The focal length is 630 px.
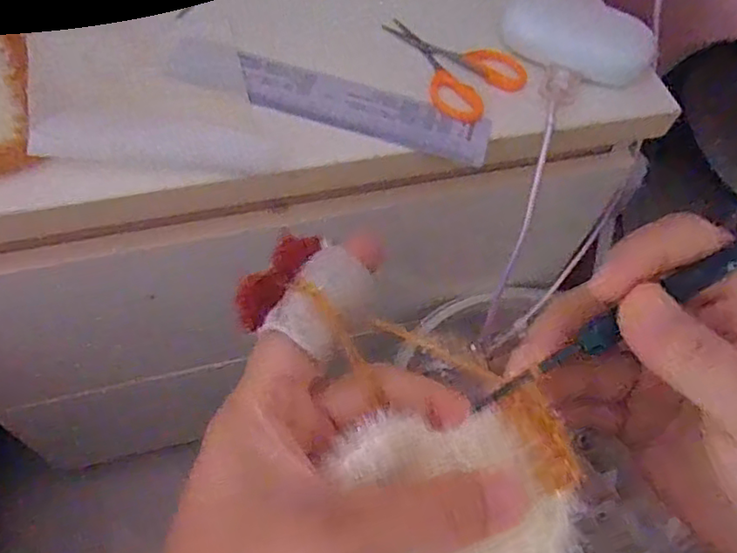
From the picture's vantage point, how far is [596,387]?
22.8cm

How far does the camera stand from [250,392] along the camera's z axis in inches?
7.75

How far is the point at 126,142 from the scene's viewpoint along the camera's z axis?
12.85 inches

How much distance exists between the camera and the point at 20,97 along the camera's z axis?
0.333 meters

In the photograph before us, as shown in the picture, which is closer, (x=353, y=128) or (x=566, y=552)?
(x=566, y=552)

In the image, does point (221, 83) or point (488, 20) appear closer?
point (221, 83)

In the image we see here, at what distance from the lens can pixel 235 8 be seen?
16.39 inches

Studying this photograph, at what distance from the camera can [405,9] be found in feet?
1.398

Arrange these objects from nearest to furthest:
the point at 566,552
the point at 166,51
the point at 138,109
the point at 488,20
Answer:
1. the point at 566,552
2. the point at 138,109
3. the point at 166,51
4. the point at 488,20

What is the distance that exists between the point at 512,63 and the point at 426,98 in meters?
0.064

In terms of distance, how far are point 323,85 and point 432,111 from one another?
0.225 ft

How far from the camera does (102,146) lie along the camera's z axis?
0.323m

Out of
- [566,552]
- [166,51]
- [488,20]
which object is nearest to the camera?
[566,552]

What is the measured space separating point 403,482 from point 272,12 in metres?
0.336

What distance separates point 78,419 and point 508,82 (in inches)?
15.05

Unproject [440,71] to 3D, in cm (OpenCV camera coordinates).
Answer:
(4.5, -13.0, 39.7)

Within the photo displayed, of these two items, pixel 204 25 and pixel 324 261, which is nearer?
pixel 324 261

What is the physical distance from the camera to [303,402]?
0.671ft

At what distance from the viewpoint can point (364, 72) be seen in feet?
1.282

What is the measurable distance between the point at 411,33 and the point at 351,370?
279mm

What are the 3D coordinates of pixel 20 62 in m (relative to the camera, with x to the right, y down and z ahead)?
(-0.194, -0.119, 0.345)

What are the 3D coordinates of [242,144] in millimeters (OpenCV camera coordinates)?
(-69, -73, 345)
